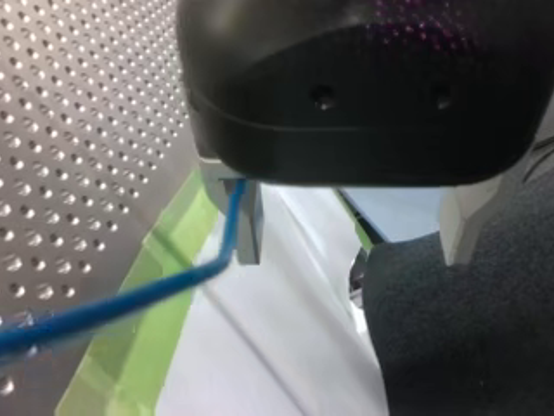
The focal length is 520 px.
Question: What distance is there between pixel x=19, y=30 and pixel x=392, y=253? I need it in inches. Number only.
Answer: 24.0

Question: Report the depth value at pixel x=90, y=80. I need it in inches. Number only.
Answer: 14.8

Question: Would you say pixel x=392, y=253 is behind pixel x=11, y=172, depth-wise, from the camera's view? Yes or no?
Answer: Yes

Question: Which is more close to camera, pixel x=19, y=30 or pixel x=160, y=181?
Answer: pixel x=19, y=30

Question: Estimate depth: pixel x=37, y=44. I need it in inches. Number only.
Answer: 13.6

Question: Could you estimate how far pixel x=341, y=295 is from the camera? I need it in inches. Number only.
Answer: 26.3

